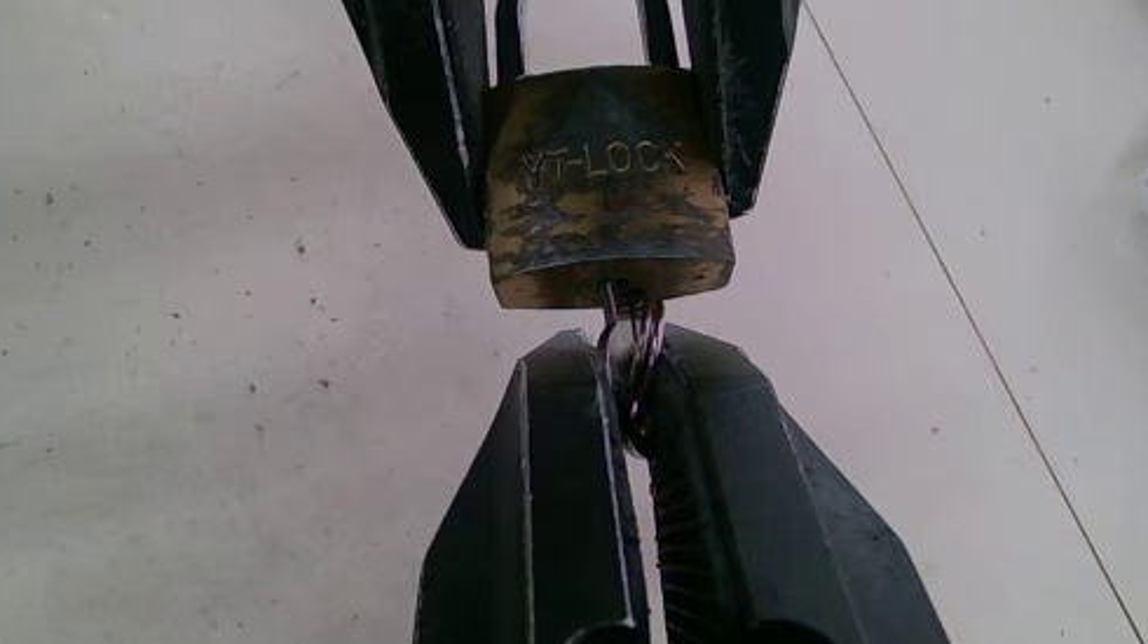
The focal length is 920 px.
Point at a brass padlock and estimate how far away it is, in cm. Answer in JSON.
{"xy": [605, 188], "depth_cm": 9.4}
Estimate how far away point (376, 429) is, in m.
0.181
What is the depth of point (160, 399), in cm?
16.7
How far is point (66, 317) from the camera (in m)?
0.167
